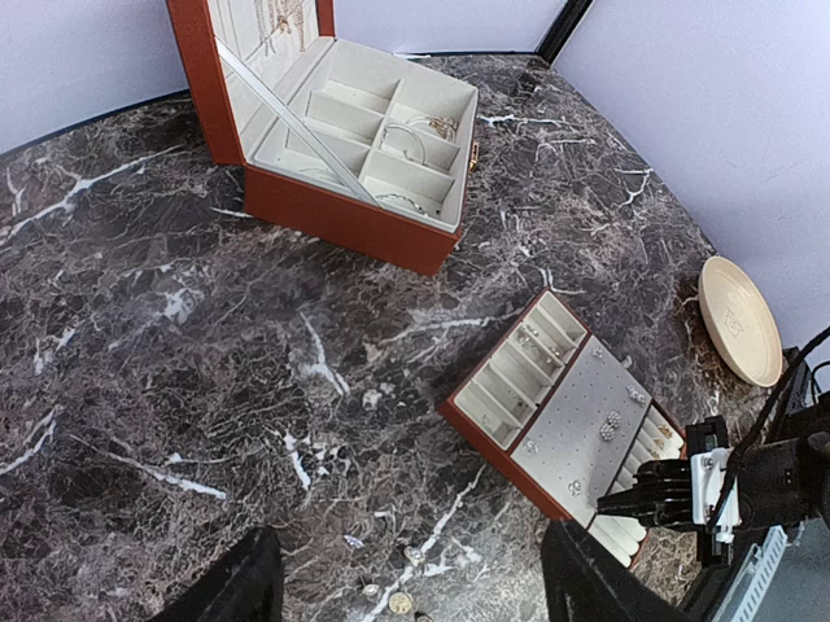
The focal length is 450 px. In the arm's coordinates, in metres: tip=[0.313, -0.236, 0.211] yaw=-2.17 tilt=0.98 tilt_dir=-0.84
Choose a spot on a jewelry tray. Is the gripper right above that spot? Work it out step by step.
Jewelry tray: at (551, 408)
Spot straight below the gripper: (312, 544)
Gap right in the picture ≈ 0.176 m
Gap up in the picture ≈ 0.099 m
Picture right, in the arm's axes = (cos(yaw), sin(yaw)) = (cos(-2.17), sin(-2.17)) = (-0.564, -0.826)
Picture up, in the arm's axes = (-sin(yaw), cos(yaw)) = (0.826, -0.564)
Move = gap right · picture right + gap up · picture up = 0.176 · (-0.564, -0.826) + 0.099 · (0.826, -0.564) = (-0.017, -0.201) m
Target = tip + move = (0.313, -0.236) + (-0.017, -0.201) = (0.296, -0.437) m
Length of the move = √((-0.017)² + (-0.201)²) = 0.202 m
Lined up (within 0.02 m)? 0.202 ≥ 0.02, so no
